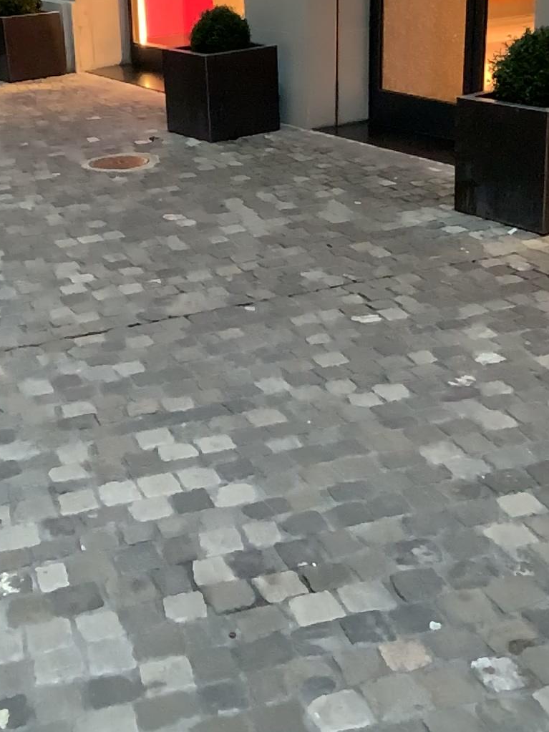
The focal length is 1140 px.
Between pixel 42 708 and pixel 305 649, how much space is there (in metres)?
0.49

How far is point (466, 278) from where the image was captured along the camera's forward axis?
13.5ft

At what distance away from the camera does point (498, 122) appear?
4655 mm

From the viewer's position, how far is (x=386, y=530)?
2.54 m

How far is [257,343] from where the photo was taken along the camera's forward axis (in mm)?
3611

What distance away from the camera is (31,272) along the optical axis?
433 cm

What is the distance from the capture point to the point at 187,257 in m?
4.46

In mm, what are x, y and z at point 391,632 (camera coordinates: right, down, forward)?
(217, 498, 2197)

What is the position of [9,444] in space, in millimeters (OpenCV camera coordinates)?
(-692, 206, 2980)

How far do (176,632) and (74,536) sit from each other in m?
0.44

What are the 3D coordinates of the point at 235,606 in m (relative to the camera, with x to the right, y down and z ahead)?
(-0.08, 0.47, 2.29)

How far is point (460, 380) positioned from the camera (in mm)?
3289

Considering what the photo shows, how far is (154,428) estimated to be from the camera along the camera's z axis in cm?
305

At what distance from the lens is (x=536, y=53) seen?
467 centimetres
